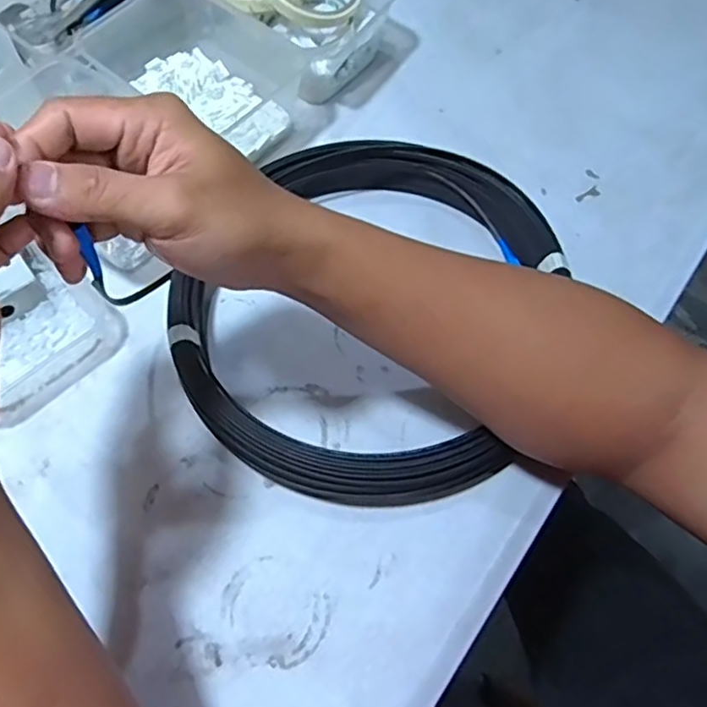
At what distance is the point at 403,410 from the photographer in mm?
454

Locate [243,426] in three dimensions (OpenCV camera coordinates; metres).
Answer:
(-0.070, 0.046, 0.417)

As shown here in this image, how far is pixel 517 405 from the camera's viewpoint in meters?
0.35

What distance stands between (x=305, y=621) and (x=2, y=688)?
18.8cm

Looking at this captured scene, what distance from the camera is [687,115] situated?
0.59 m

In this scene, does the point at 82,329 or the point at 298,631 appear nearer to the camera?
the point at 298,631

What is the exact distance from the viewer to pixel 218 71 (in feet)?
1.90

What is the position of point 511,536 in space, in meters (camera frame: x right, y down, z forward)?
(0.098, 0.113, 0.412)

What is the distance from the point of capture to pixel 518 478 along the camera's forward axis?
1.401ft

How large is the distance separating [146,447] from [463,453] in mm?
213

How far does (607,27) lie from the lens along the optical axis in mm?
629

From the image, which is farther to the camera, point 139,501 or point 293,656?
point 139,501

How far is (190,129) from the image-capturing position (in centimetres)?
27.8

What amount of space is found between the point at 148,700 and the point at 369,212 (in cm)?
37.6

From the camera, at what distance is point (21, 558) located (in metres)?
0.26

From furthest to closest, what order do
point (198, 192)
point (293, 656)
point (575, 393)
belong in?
point (293, 656), point (575, 393), point (198, 192)

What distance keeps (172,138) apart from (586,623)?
0.61 m

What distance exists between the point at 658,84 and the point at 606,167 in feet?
0.42

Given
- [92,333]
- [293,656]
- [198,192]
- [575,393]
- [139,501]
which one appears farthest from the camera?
[92,333]

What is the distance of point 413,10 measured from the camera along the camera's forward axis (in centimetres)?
62.4

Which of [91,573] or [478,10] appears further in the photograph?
[478,10]

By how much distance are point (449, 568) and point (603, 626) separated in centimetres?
31.7

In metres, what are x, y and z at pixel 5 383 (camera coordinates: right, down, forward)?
(-0.251, 0.022, 0.465)
